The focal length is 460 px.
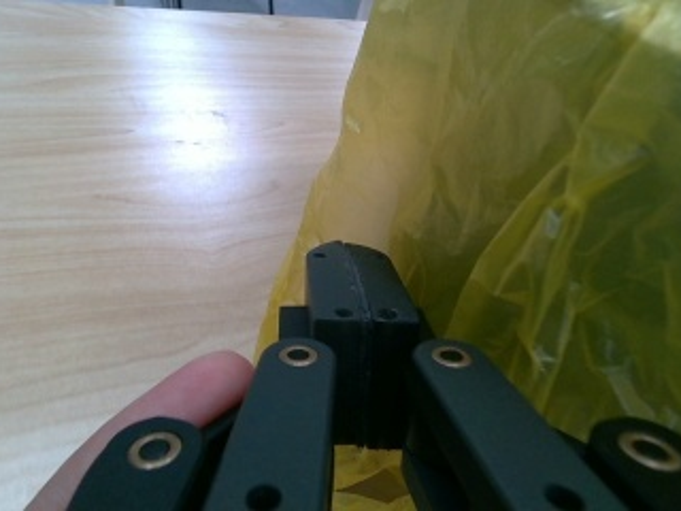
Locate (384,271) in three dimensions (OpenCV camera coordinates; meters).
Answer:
(0.010, 0.004, 0.110)

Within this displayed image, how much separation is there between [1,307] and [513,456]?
197 millimetres

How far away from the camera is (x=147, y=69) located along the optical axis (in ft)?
1.066

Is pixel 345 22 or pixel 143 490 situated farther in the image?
pixel 345 22

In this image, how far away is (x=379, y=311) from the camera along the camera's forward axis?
87 mm

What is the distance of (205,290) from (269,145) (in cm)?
12.6

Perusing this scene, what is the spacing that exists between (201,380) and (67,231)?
0.174 m

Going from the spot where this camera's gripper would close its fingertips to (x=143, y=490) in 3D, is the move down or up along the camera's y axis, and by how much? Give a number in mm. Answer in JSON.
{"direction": "down", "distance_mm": 19}

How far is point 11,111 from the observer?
25.7cm

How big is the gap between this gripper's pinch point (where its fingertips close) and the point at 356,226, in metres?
0.044

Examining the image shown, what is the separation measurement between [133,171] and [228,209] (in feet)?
0.194

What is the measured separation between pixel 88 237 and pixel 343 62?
28.5cm

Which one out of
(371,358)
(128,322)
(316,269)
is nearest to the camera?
(371,358)

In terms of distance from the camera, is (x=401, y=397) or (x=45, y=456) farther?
(x=45, y=456)

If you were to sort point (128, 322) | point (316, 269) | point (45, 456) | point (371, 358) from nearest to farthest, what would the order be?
point (371, 358) < point (316, 269) < point (45, 456) < point (128, 322)

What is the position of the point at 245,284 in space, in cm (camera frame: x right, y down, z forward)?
(-4.5, 1.4, 21.6)

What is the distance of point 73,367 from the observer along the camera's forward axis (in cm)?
16.7

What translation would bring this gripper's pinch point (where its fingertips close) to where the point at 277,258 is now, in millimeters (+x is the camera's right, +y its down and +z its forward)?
(-33, -6, 118)

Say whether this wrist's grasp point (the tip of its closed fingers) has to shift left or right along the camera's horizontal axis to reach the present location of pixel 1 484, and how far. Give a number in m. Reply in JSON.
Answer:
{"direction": "left", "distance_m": 0.108}

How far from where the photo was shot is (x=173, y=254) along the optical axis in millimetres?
216

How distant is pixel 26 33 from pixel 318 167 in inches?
9.51

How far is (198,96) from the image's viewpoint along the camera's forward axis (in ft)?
1.039

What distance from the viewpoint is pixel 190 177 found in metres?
0.257

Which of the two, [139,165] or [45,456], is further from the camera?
[139,165]

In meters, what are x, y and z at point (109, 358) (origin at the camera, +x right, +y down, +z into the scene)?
(-0.090, 0.040, 0.174)

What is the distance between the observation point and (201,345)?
0.617 ft

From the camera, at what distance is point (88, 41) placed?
0.332 m
